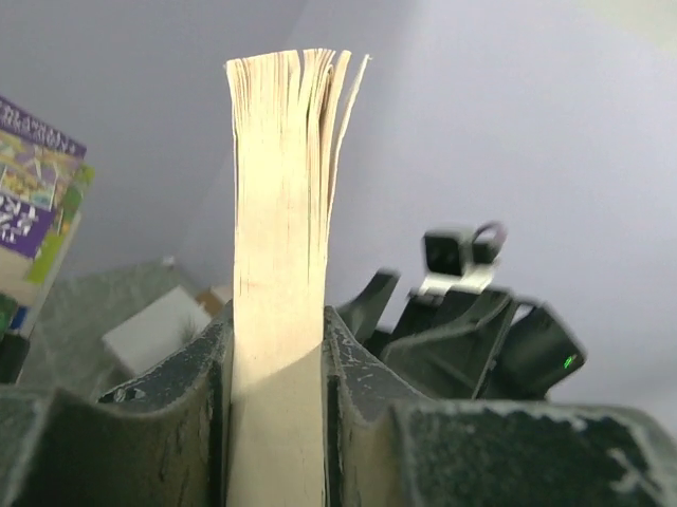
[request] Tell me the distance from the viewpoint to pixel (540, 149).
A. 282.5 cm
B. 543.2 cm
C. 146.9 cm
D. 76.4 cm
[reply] D.
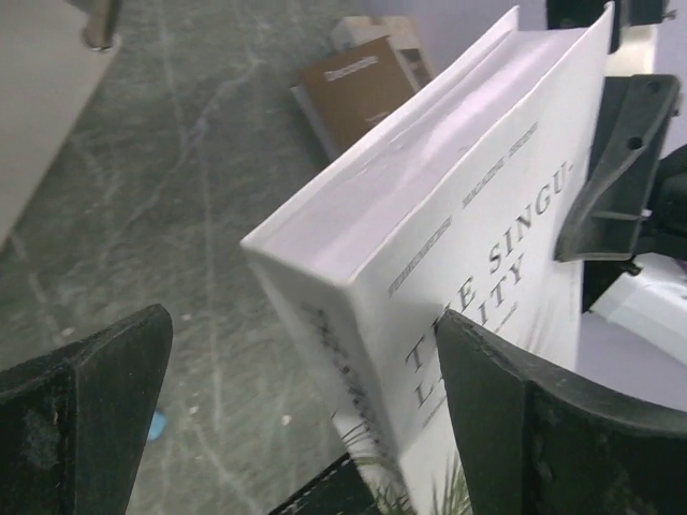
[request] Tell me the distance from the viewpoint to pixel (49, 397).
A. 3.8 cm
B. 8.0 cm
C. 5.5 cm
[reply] B.
